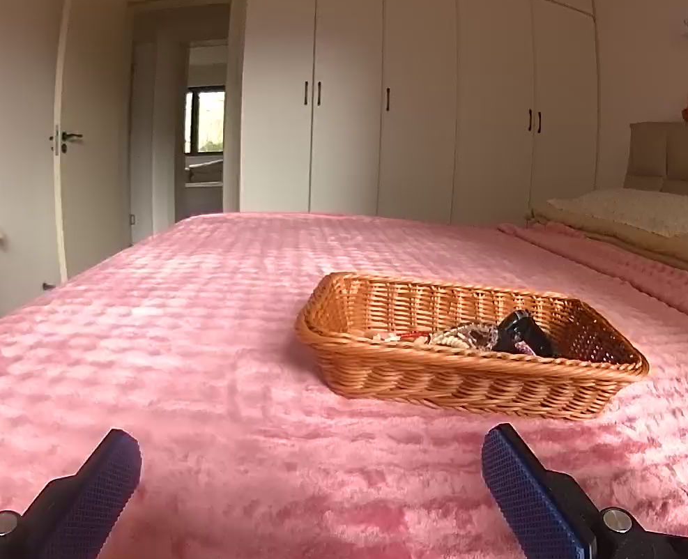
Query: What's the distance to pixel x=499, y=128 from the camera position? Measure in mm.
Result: 2172 mm
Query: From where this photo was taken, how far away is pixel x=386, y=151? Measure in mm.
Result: 2156 mm
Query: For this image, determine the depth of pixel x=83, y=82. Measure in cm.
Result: 192.5 cm
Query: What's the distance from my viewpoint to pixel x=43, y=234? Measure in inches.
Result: 70.1 in
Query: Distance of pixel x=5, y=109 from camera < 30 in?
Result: no
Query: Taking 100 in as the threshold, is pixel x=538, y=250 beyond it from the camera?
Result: no
